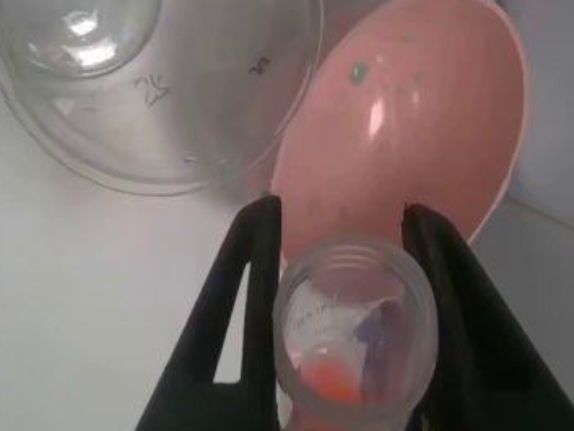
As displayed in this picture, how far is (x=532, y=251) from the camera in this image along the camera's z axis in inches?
17.77

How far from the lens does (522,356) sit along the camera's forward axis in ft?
0.262

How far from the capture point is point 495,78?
26.2 centimetres

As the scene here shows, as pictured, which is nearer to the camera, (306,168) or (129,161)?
(129,161)

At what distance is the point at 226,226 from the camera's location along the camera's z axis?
289 millimetres

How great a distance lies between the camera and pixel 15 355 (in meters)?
0.254

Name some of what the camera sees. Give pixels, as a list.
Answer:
- tube (355,327)

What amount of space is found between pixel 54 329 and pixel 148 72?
133 mm

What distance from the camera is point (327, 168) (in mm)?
292

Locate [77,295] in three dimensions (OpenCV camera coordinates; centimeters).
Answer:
(-10.3, 3.9, 25.9)

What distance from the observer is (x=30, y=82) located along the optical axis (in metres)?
0.207

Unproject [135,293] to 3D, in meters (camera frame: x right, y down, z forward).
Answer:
(-0.079, 0.041, 0.276)

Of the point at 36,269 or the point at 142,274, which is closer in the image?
the point at 36,269

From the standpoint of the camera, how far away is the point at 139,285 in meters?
0.276

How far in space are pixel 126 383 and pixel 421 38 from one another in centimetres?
24.6

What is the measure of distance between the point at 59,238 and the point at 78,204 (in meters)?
0.018

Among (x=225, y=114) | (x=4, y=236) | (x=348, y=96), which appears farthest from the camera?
(x=348, y=96)

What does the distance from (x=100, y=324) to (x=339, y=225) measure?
139 millimetres
